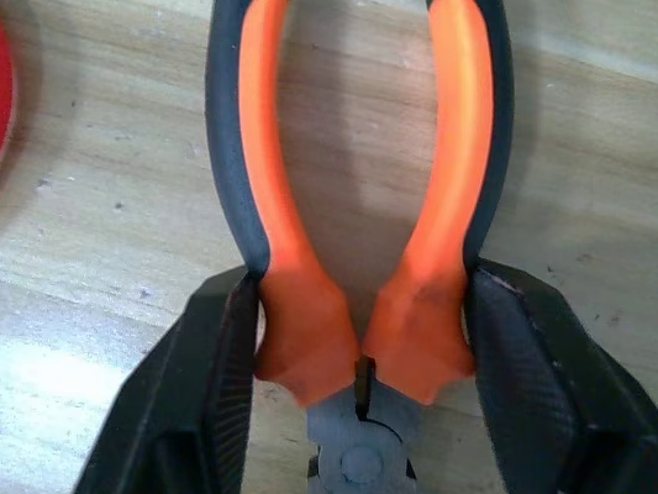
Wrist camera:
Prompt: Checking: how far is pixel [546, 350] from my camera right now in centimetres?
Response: Maybe 6.7 cm.

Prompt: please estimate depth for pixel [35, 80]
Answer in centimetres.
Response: The camera is 10.3 cm from pixel [35, 80].

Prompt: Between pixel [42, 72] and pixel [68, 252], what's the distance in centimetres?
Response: ~4.0 cm

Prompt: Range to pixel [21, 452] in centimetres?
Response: Maybe 10.7 cm.

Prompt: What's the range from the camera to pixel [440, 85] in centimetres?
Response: The depth is 9.3 cm.

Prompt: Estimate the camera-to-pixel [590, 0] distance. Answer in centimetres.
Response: Roughly 10.9 cm.

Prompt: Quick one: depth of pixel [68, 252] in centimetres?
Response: Roughly 10.6 cm from the viewpoint.

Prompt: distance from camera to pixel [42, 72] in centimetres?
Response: It's about 10.3 cm away.

